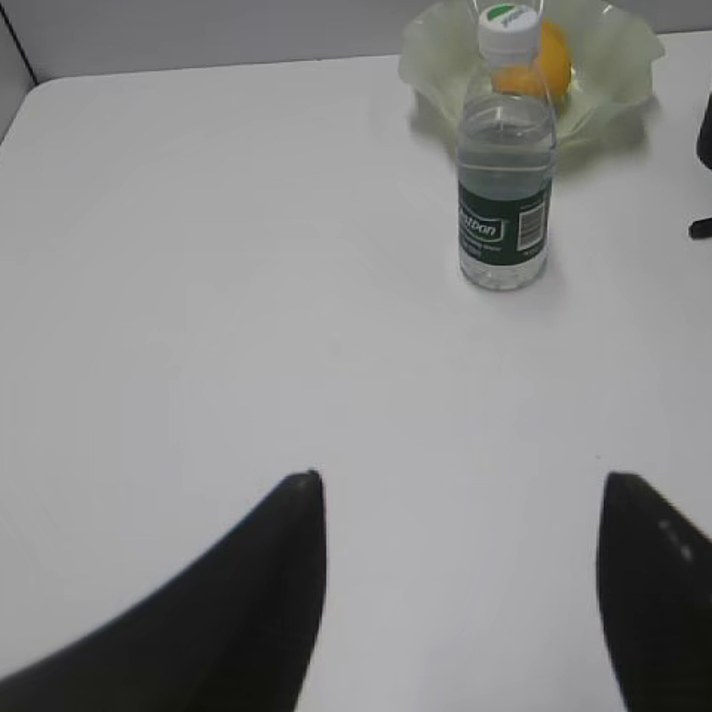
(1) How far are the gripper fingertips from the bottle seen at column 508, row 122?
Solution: Something like 0.317 meters.
